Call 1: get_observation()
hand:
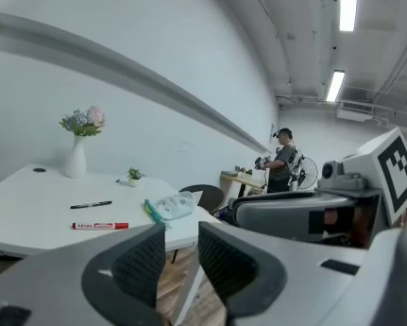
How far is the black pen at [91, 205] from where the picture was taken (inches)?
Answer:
14.0 inches.
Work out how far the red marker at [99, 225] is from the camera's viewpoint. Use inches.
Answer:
11.2 inches.
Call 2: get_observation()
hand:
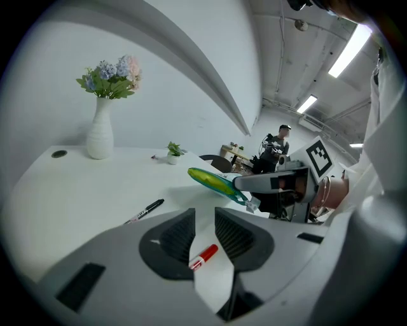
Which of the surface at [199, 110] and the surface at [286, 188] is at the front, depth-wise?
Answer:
The surface at [286, 188].
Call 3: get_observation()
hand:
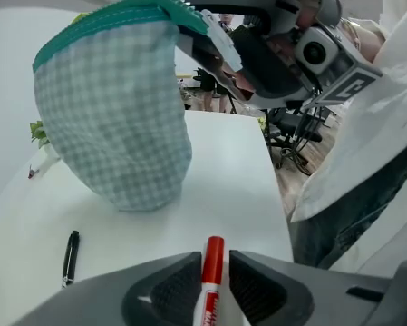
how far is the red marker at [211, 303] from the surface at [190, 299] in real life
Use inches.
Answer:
0.6 inches.
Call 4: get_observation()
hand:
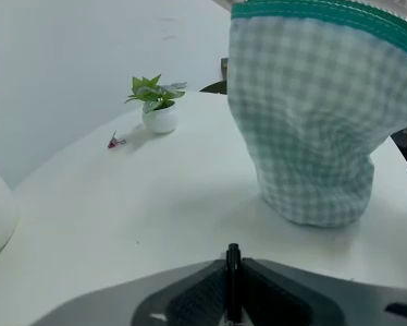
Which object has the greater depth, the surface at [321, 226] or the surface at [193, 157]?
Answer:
The surface at [193, 157].
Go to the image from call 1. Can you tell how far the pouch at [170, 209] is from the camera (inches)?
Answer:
18.5 inches.
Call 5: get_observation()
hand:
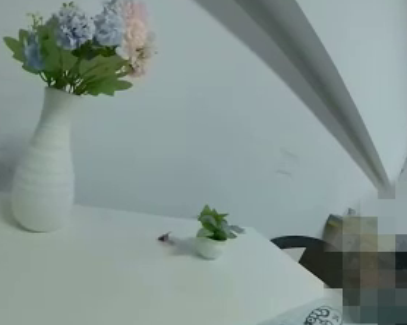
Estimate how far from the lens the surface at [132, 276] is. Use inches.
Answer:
11.5 inches.
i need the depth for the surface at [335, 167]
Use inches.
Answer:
56.3 inches.
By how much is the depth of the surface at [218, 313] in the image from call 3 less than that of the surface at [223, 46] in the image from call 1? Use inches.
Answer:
51.0 inches.
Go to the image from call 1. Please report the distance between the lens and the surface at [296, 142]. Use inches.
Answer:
153.9 inches.
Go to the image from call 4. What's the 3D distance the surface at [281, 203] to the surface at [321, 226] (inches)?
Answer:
1.7 inches.
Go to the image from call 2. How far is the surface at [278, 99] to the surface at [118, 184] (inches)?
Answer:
176.4 inches.
